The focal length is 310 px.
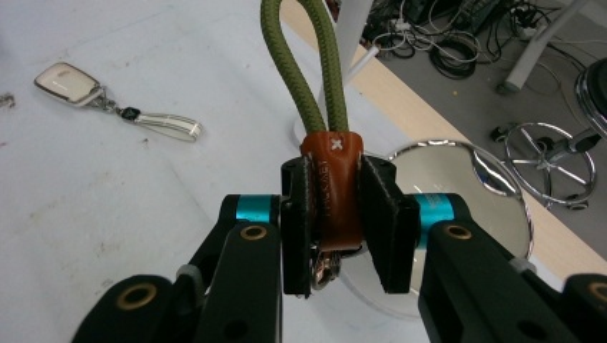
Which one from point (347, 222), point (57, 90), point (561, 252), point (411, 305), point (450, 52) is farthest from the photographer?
point (450, 52)

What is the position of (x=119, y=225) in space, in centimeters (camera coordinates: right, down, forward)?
(-17.2, 5.1, 29.0)

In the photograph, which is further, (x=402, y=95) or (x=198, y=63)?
(x=402, y=95)

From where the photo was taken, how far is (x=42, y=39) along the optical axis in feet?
1.231

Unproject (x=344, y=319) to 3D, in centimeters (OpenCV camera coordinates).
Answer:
(3.7, 13.3, 27.8)

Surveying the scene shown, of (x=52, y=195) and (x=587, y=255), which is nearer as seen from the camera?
(x=52, y=195)

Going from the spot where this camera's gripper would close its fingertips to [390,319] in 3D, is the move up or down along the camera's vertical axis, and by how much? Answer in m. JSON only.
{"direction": "down", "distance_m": 0.129}

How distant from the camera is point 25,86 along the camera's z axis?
34.3cm

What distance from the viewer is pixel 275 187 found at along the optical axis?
1.069ft

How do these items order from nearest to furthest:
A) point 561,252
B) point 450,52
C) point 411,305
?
point 411,305 → point 561,252 → point 450,52

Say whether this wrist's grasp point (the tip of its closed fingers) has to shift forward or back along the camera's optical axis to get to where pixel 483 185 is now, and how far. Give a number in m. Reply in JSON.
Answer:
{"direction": "forward", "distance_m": 0.113}

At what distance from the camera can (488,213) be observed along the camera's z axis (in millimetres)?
238

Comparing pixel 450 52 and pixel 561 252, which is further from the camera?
pixel 450 52

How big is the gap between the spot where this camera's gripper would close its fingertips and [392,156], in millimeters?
157

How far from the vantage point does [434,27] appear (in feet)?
4.736

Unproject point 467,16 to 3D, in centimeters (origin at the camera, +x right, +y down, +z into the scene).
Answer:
(74.8, -70.6, 140.7)

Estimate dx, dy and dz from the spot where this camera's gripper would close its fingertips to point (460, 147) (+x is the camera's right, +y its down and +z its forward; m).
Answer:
(0.113, -0.024, 0.127)

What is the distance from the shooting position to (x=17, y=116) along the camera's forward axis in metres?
0.326

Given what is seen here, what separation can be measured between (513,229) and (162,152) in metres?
0.327

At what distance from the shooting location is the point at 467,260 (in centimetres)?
5.8

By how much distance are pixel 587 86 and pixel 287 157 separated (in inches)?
34.77

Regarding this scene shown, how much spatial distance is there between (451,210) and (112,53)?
433 millimetres

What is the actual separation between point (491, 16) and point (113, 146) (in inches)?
64.71

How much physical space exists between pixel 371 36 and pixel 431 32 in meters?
0.294

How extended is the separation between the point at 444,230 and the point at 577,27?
222.2 centimetres

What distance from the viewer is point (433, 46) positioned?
1398 millimetres

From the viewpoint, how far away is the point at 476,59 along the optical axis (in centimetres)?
136.8
